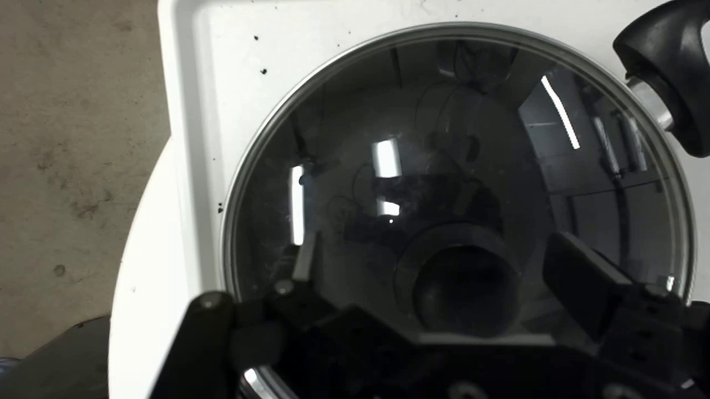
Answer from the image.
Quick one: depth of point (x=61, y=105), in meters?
Roughly 1.076 meters from the viewpoint.
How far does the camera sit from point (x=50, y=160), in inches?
43.3 inches or so.
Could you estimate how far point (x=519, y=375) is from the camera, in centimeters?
8.7 centimeters or so.
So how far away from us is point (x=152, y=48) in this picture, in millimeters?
Close to 1040 millimeters.
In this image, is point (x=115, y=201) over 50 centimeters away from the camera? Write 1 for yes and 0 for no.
1
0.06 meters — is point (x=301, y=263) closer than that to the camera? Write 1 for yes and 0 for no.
0
